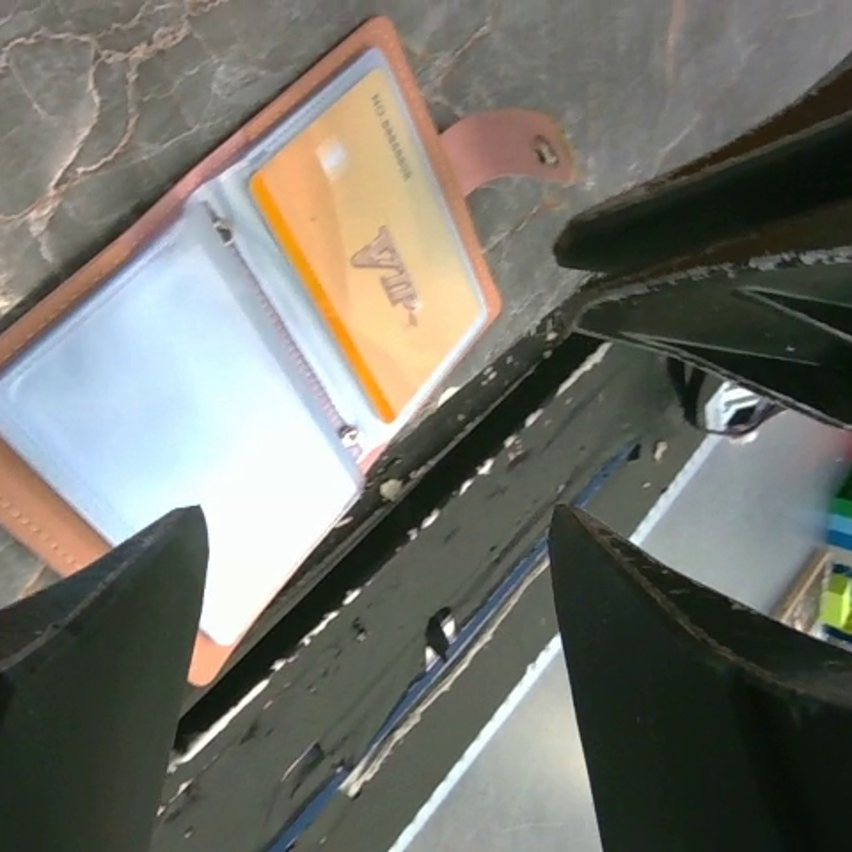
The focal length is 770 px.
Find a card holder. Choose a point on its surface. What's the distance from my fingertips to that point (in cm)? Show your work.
Where the fingertips would meet: at (376, 524), depth ≈ 14.9 cm
Card holder: at (215, 373), depth ≈ 18.8 cm
Forward = object depth − fingertip depth = 18.8 − 14.9 = 3.9 cm
Right of the fingertips ≈ -4.0 cm
Down from the fingertips ≈ -3.2 cm
Total distance = √(forward² + right² + down²) = √(3.9² + (-4.0)² + (-3.2)²) = 6.4 cm
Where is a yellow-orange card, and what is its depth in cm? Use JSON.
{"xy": [345, 190], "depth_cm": 20.3}
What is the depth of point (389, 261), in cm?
22.0
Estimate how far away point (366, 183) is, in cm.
20.8
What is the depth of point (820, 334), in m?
0.178
